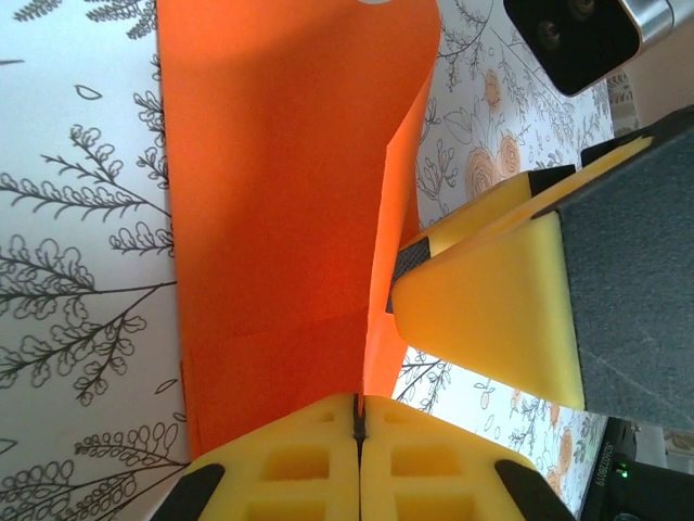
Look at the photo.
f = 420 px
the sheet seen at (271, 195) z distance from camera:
10.6cm
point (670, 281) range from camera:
7.1cm
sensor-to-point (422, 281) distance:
9.0cm
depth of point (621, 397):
7.3cm
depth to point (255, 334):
9.9cm
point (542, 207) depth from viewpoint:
8.0cm
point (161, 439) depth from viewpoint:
8.8cm
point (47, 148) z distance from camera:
7.5cm
